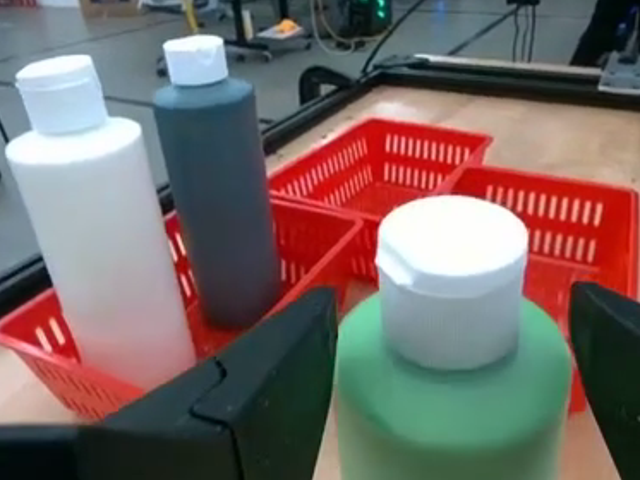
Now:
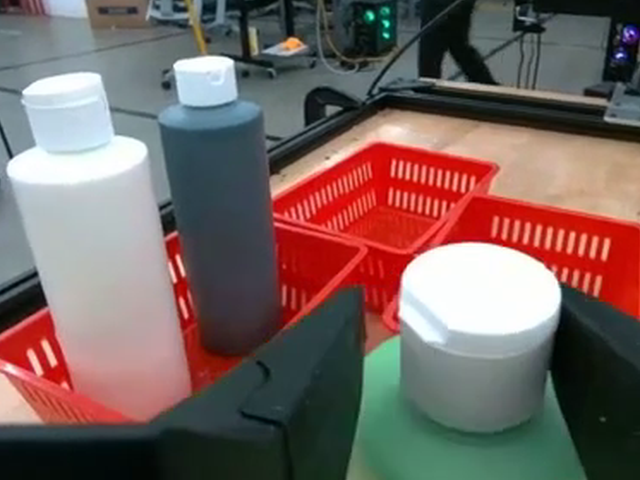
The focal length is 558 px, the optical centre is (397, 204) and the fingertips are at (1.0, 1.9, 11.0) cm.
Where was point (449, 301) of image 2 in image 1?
[422, 246]
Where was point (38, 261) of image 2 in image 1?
[41, 243]
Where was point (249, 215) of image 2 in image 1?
[244, 191]
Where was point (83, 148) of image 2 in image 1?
[77, 129]
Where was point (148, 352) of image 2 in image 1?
[152, 327]
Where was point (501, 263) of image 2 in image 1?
[474, 211]
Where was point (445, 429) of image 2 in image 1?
[423, 369]
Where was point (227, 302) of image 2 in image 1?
[227, 277]
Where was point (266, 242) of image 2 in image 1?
[263, 218]
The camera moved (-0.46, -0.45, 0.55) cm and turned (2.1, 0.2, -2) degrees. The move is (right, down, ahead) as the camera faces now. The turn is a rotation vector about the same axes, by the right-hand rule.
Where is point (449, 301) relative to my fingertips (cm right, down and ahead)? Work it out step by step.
Match in image 1: (422, 246)
Lens distortion: small
Without the rotation = (422, 246) rotated by (-2.1, -0.2, 2) degrees = (418, 267)
Parallax in y = 267 - 301 = -34 px
Pixels from centre = 267 - 204 = 63 px
Depth = (focal length · move down - pixels from centre · move ahead) / parallax = (558 · (-0.45) - 63 · 0.55) / (-34) = (-251.1 - 34.65) / (-34) = -285.75 / (-34) = 8.4 cm
Right of the camera = (x - centre x) · depth / focal length = (449 - 397) · 8.4 / 558 = 0.8 cm
Down from the camera = (y - centre y) · depth / focal length = (301 - 204) · 8.4 / 558 = 1.5 cm
Offset = (right, down, depth) - fingertips = (0.8, 1.5, 8.4) - (1.0, 1.9, 11.0) = (-0.2, -0.4, -2.6) cm
Would the fingertips close on that exact spot? maybe
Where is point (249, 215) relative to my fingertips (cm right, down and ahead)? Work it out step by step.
Match in image 1: (244, 191)
Lens distortion: small
Without the rotation = (244, 191) rotated by (-2.1, -0.2, 2) degrees = (242, 206)
Parallax in y = 206 - 215 = -9 px, too small to triangulate
Estimated depth ≈ 26.8 cm
Right of the camera = (x - centre x) · depth / focal length = (249 - 397) · 26.8 / 558 = -7.1 cm
Down from the camera = (y - centre y) · depth / focal length = (215 - 204) · 26.8 / 558 = 0.5 cm
Offset = (right, down, depth) - fingertips = (-7.1, 0.5, 26.8) - (1.0, 1.9, 11.0) = (-8.1, -1.4, 15.8) cm
Would the fingertips close on that exact spot? no
